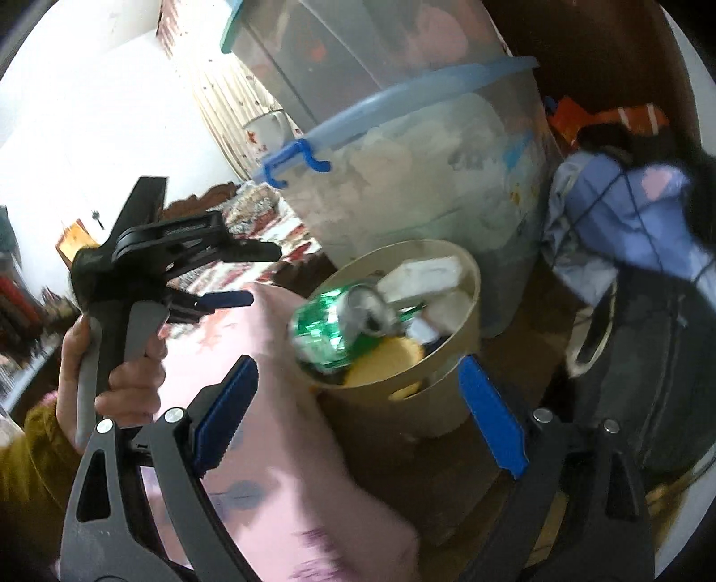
1. Let me know the depth of point [229, 268].
1: 1648 mm
2: 784 mm
3: 1136 mm
4: 2390 mm
3
2. How far does the camera sit from point [231, 303]?
1: 268 mm
2: 456 mm
3: 774 mm
4: 158 mm
1
3. Guess how far point [580, 304] is from the lens.
1: 230 mm
2: 357 mm
2
4. Tell me the depth offset from point [178, 451] to point [499, 246].
1: 179 mm
2: 117 mm
3: 274 mm
3
5. Find the distance between point [232, 253] and the camera.
1: 345 mm
2: 192 mm
2
6. What's the distance to point [239, 121] from the camera position?
1: 1605 mm
2: 2654 mm
3: 971 mm
4: 4388 mm
1
7. Straight-line distance, point [229, 268] to point [232, 253]?
1: 1865 mm
2: 602 mm
3: 1060 mm
4: 3281 mm
3
